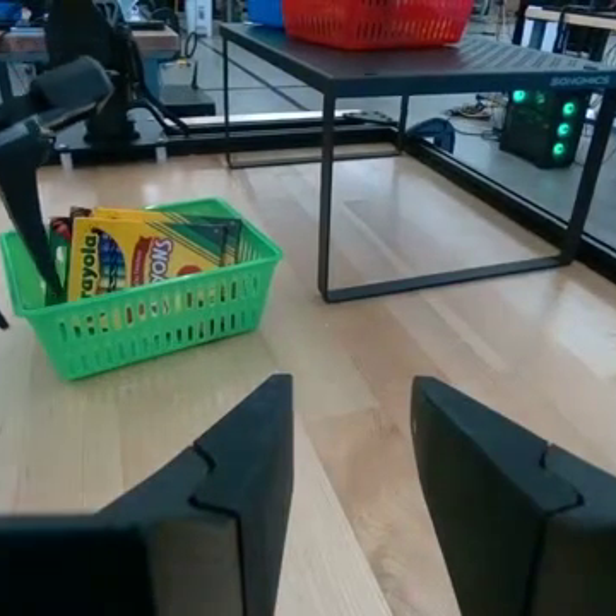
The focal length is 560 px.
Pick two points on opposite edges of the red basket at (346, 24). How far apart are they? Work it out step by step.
True size ≈ 14.9 cm
Edge pixels: (284, 24), (464, 24)
Size in the image = 464 - 284 = 180 px
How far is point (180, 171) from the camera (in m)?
0.632
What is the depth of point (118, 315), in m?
0.309
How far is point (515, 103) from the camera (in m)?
3.377
